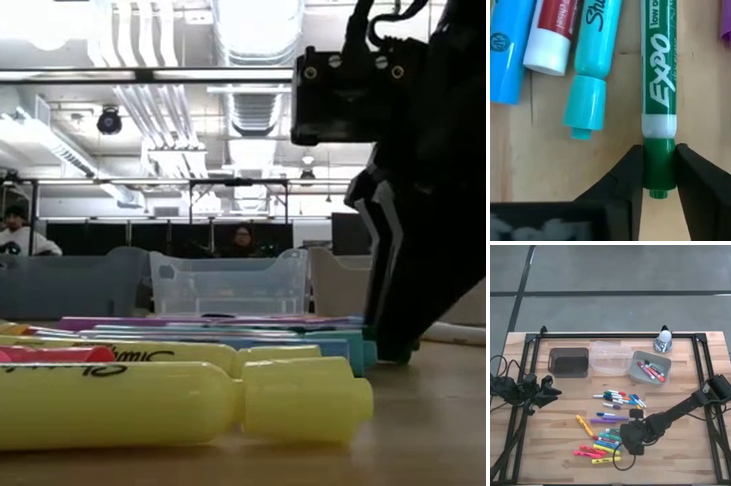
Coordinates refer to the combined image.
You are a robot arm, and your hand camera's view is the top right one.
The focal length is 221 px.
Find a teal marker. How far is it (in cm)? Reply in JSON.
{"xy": [590, 63], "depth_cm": 9.9}
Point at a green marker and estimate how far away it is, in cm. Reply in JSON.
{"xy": [658, 100], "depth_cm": 9.6}
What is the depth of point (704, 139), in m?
0.112
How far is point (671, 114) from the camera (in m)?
0.097
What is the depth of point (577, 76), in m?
0.101
